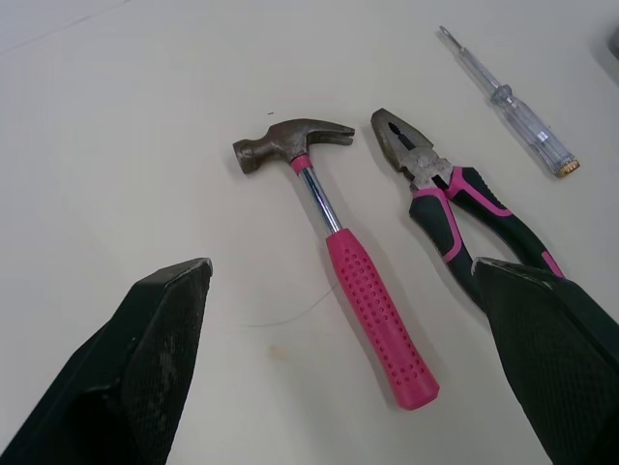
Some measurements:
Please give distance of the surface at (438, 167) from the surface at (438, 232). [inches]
Approx. 1.5 inches
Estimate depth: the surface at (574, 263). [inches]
Approx. 9.0 inches
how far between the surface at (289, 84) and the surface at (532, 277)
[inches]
Approx. 8.6 inches
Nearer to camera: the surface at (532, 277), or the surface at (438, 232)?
The surface at (532, 277)
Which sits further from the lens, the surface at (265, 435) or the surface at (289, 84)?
The surface at (289, 84)
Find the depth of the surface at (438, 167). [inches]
Approx. 9.0 inches
